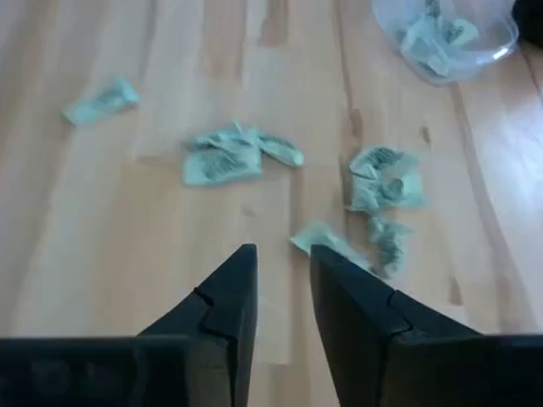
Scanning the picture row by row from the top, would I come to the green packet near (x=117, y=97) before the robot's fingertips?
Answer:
Yes.
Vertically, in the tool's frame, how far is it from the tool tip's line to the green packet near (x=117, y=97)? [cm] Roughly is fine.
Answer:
Up by 3 cm.
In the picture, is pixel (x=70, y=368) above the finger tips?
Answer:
No.
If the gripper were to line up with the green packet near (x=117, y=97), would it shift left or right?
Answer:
Left.
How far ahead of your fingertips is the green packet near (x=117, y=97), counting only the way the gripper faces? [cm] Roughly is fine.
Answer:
22 cm.
